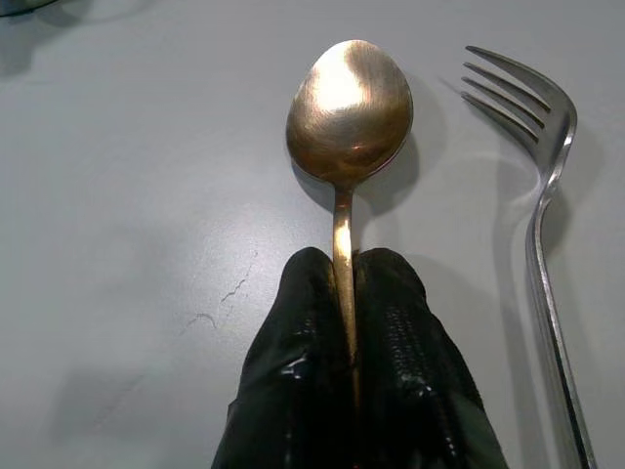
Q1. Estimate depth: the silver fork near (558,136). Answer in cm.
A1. ~11.6 cm.

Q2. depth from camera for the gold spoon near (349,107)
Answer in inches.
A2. ~4.6 in.

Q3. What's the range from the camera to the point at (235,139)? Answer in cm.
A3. ~14.0 cm.

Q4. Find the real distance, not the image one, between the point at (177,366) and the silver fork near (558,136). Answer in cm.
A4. ~12.8 cm.

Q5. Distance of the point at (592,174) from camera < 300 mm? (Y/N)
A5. Y.

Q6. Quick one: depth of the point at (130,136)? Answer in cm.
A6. ~14.7 cm.

